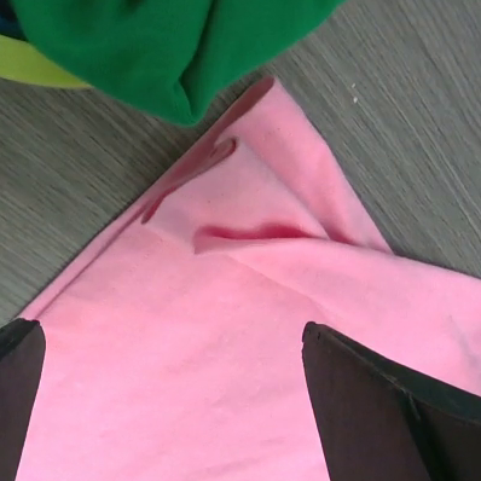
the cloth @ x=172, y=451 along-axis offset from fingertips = 9 millimeters
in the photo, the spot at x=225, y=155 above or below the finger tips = above
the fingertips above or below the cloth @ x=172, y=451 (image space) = above
